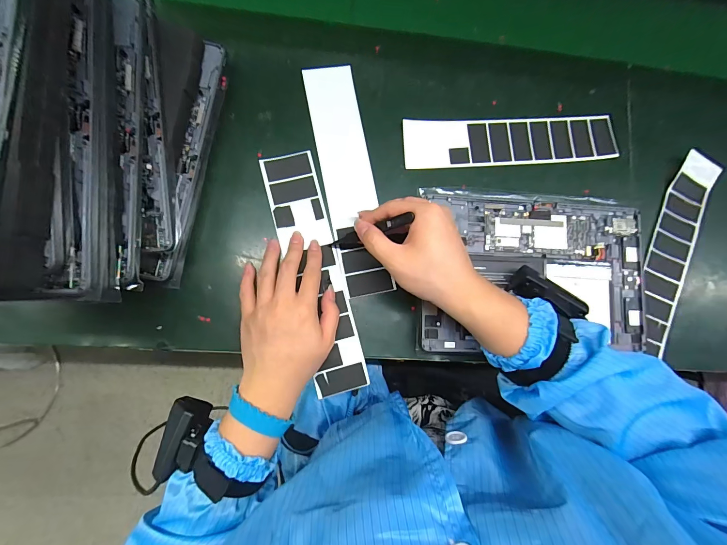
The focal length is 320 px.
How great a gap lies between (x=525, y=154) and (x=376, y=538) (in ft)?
1.35

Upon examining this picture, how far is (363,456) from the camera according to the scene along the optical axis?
0.943ft

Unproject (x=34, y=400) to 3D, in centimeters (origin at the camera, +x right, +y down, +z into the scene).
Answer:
(-96.6, 37.5, 94.6)

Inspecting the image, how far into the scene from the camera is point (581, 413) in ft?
0.89

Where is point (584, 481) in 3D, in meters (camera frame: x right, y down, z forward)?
(0.158, 0.150, 0.231)

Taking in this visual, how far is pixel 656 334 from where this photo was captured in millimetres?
399

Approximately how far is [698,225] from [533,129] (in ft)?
0.79

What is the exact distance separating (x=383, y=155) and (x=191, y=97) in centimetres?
20.8

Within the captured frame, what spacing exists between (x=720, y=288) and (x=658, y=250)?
7.5 cm

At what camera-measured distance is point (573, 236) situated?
364 millimetres

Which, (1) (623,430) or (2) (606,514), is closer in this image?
(2) (606,514)

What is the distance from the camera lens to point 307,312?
12.13 inches

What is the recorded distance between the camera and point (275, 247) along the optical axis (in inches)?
13.76

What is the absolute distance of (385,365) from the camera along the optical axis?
52.1 cm

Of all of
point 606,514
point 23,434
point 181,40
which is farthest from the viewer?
point 23,434

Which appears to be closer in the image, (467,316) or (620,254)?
(467,316)

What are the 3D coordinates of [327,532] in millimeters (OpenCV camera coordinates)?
(-23, 165, 205)

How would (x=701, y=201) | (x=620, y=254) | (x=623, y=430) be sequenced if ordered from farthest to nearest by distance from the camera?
(x=701, y=201), (x=620, y=254), (x=623, y=430)

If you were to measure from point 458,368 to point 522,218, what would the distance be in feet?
0.91

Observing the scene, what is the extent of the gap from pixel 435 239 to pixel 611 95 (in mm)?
347

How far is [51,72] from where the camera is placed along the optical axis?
0.612ft

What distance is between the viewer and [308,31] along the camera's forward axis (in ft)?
1.27

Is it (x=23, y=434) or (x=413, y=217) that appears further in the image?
(x=23, y=434)
